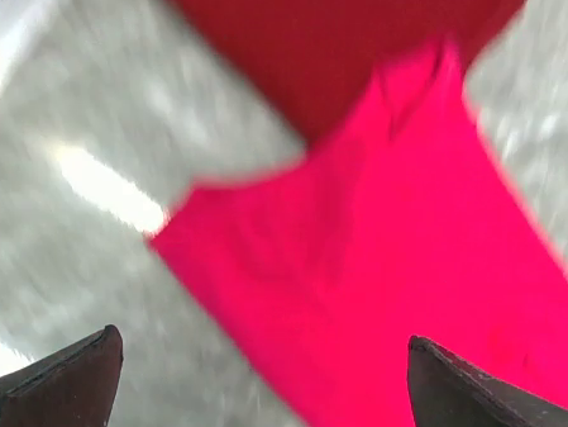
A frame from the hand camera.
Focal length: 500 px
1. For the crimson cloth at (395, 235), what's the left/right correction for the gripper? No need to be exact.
0.09 m to the right
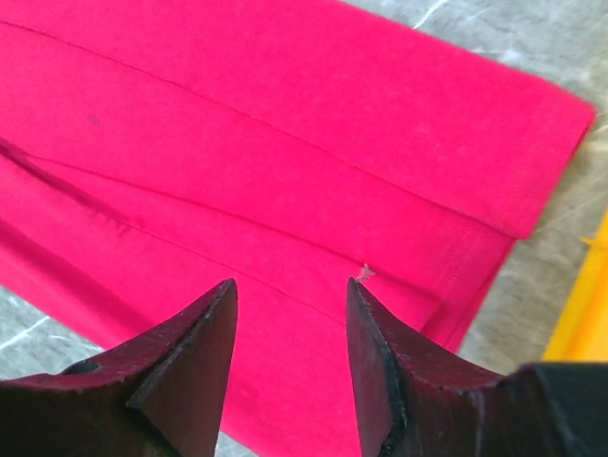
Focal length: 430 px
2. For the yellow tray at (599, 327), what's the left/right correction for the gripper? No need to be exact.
0.12 m to the right
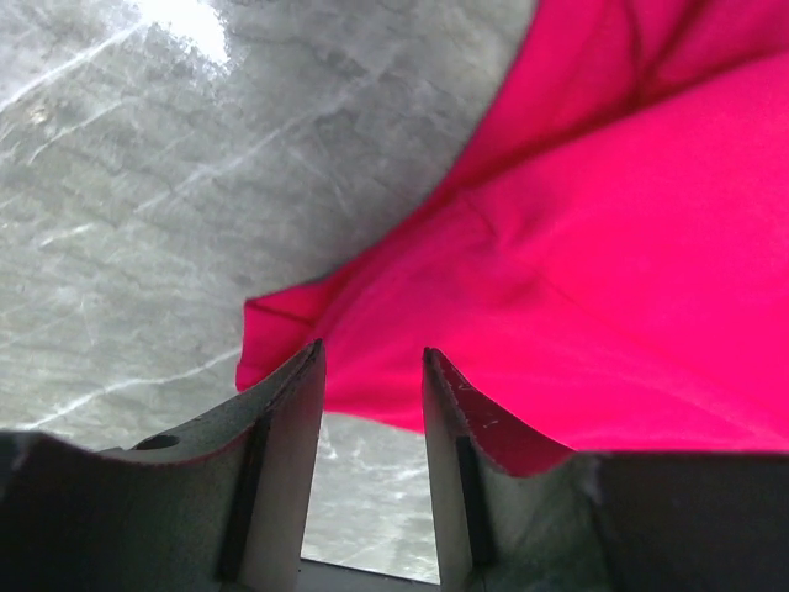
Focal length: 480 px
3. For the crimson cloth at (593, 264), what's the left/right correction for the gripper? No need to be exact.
0.08 m to the right
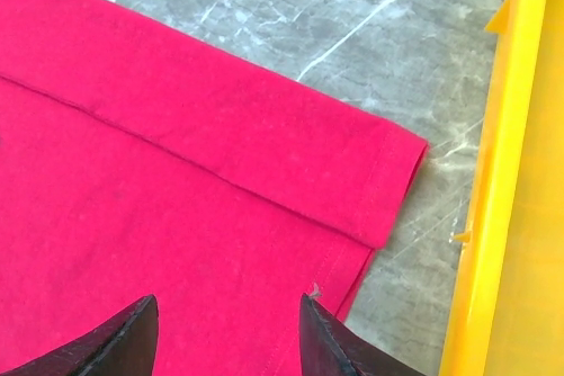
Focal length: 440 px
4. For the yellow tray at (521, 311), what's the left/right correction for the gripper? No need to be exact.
0.16 m to the right
